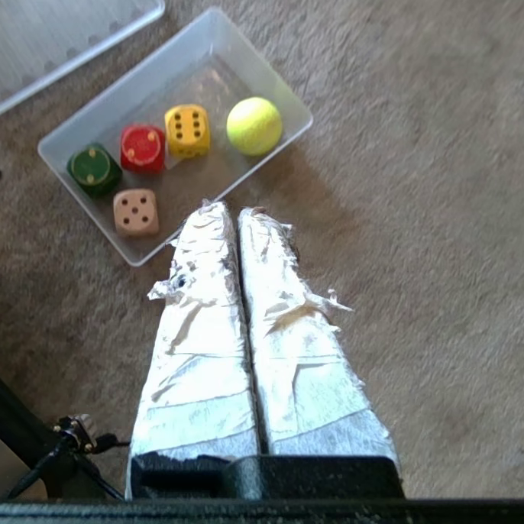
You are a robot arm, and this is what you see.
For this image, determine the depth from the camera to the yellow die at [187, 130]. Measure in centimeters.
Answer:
57.9
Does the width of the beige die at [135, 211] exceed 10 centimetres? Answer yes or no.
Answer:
No
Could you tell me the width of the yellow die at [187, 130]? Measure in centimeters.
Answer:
5.2
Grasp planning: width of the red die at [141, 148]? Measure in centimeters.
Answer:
5.3
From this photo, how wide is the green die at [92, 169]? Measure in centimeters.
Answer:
5.0
